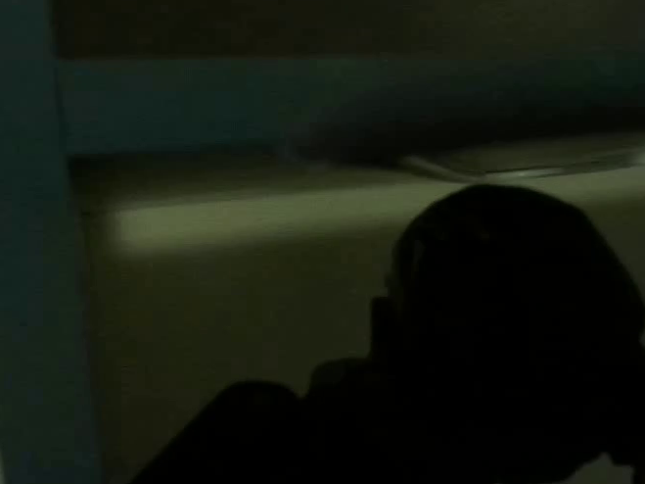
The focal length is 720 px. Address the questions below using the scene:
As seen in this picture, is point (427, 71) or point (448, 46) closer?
point (427, 71)

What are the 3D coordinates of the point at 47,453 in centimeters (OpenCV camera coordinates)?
(-3.9, 3.0, 10.4)

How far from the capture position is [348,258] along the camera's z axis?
523 mm

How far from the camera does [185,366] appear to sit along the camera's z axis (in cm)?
48.7

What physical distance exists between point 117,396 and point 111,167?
15.06 inches

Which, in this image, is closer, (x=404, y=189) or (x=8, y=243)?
(x=8, y=243)

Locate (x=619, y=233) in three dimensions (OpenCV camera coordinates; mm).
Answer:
(251, -7, 596)

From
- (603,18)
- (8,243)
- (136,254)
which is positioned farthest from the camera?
(603,18)

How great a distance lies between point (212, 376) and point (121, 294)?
0.082 m

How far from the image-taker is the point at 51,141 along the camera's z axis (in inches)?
3.98

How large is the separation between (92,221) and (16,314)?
1.241ft

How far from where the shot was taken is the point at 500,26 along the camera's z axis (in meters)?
0.533

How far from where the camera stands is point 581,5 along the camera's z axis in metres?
0.552

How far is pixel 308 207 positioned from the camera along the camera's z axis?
1.672 feet

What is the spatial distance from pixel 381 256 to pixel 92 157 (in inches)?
17.00

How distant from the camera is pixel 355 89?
0.112m

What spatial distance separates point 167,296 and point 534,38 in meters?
0.333

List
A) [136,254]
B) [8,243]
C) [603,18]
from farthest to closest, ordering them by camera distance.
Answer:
[603,18], [136,254], [8,243]

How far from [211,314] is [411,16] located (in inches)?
9.97

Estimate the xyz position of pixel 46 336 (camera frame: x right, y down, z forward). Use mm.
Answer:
(-39, 13, 103)

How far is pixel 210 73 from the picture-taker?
0.107 m

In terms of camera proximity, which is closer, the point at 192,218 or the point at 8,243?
the point at 8,243

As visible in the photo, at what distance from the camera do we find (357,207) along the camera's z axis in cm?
52.0
